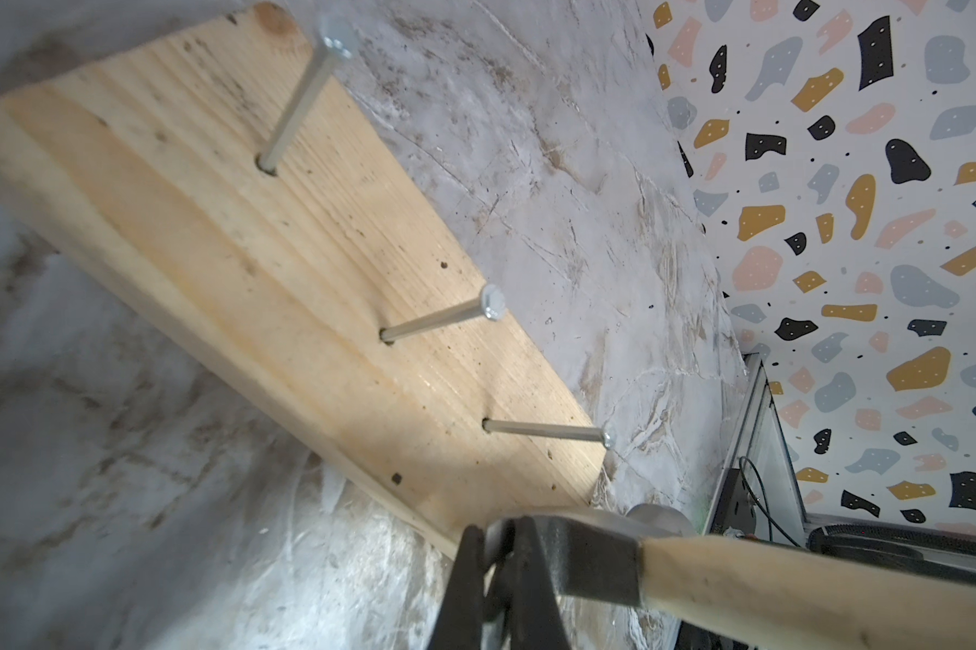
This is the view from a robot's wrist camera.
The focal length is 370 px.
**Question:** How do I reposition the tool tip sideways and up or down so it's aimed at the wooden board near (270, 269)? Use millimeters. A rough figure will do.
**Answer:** 53 mm left; 60 mm up

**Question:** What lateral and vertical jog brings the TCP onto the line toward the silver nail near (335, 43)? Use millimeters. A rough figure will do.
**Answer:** 24 mm left; 101 mm up

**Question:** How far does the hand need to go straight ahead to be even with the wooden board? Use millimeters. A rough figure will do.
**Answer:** 27 mm

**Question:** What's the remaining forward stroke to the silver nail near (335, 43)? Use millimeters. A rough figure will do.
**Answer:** 11 mm

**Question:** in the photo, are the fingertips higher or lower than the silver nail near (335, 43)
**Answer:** lower

